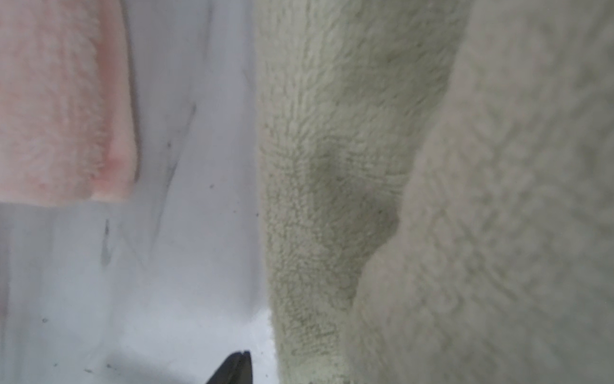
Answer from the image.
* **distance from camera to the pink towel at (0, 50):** 7.4 centimetres
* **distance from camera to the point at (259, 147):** 9.1 centimetres
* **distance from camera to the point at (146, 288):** 11.0 centimetres
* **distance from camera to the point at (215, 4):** 8.0 centimetres
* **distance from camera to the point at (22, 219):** 10.7 centimetres
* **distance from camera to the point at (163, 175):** 9.6 centimetres
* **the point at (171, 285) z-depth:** 10.9 centimetres
